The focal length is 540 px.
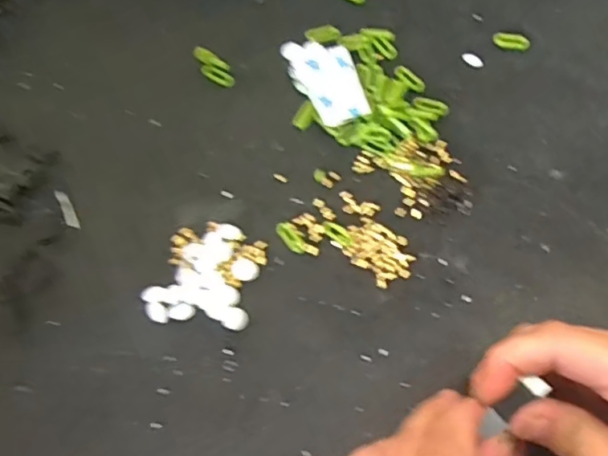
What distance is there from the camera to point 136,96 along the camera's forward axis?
0.360 meters

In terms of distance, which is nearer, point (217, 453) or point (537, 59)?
point (217, 453)

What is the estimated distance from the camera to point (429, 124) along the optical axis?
33.0 cm

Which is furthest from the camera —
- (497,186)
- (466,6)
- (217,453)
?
(466,6)

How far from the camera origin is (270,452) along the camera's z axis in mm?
285

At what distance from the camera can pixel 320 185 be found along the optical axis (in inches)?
12.91

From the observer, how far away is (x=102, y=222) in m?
0.334

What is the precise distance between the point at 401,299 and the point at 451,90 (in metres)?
0.137

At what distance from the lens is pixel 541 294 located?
297 millimetres

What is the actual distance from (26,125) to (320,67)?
0.190 metres

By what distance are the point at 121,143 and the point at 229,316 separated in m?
0.134

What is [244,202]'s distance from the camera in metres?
0.330

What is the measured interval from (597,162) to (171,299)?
10.35 inches

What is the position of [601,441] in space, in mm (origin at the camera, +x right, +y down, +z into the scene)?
(127, 91, 223)

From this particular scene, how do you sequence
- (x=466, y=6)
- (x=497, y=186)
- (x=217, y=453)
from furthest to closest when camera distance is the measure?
(x=466, y=6) → (x=497, y=186) → (x=217, y=453)

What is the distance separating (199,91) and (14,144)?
0.121 m

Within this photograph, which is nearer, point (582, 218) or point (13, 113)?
point (582, 218)

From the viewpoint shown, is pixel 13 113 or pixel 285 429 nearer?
pixel 285 429

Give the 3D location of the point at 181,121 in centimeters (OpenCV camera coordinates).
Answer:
(-7.8, -6.8, 35.4)

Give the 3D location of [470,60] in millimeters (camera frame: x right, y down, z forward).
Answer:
(106, -107, 345)

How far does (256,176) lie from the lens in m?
0.335

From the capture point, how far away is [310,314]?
304mm

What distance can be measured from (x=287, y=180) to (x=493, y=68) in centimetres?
14.9
